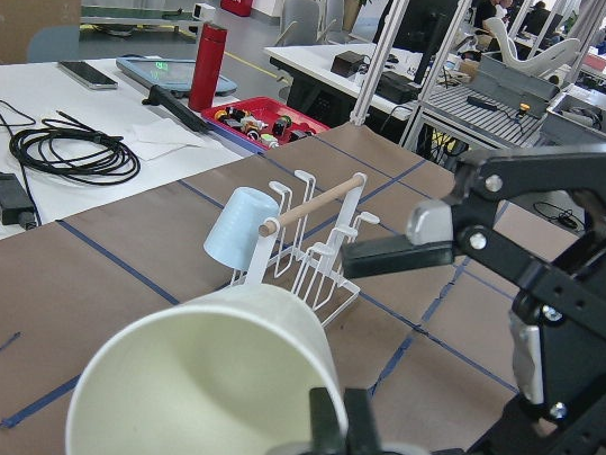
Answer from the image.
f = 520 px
| sensor-to-surface at x=233, y=220 distance | 60.3 centimeters. |
| the surface at x=381, y=330 range from camera | 73.7 centimeters. |
| the surface at x=588, y=424 camera distance | 17.2 centimeters. |
| the surface at x=227, y=113 z distance from camera | 135.9 centimeters. |
| measured depth of the surface at x=526, y=134 | 200.1 centimeters. |
| measured depth of the surface at x=279, y=189 | 65.3 centimeters. |
| estimated depth of the surface at x=187, y=277 | 70.4 centimeters. |
